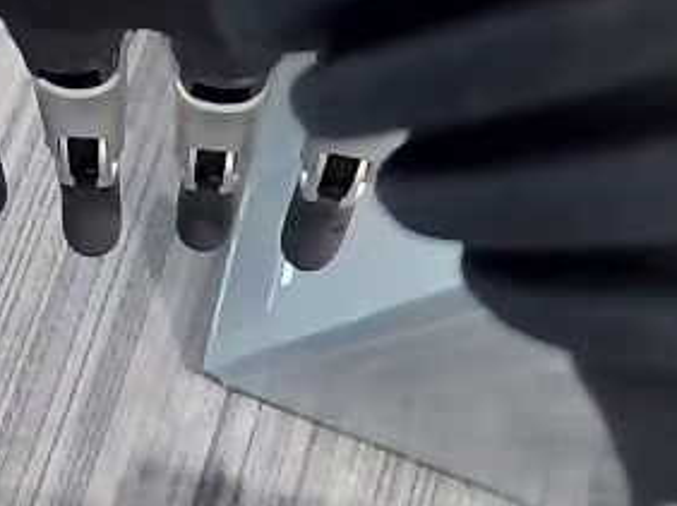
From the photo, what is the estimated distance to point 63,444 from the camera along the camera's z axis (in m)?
0.58

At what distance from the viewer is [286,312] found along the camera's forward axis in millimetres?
577

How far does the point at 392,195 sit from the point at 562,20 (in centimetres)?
2.9

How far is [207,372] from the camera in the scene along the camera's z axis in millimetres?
661

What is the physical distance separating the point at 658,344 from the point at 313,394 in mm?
565

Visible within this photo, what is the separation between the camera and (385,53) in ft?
0.23

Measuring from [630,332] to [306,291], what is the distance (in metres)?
0.50

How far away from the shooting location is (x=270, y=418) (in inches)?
26.83

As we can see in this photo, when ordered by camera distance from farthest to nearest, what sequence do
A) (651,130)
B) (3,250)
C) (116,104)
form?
1. (3,250)
2. (116,104)
3. (651,130)

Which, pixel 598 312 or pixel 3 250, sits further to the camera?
pixel 3 250

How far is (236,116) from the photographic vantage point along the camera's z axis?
0.15 metres

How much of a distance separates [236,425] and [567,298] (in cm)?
61.6

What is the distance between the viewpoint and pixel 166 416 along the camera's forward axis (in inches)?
24.81

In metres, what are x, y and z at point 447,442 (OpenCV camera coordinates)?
(0.098, 0.173, 0.666)

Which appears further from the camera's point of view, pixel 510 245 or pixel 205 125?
pixel 205 125

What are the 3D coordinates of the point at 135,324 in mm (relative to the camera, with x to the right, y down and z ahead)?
(-183, 64, 636)

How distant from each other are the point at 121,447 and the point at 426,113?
0.59m

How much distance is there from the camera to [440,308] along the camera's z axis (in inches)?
16.24

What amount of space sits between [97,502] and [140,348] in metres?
0.14

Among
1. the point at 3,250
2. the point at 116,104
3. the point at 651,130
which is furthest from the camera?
the point at 3,250

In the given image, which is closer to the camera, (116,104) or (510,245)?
(510,245)

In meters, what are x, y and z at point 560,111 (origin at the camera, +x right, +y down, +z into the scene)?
(0.019, -0.012, 0.070)

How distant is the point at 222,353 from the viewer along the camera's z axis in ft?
2.10
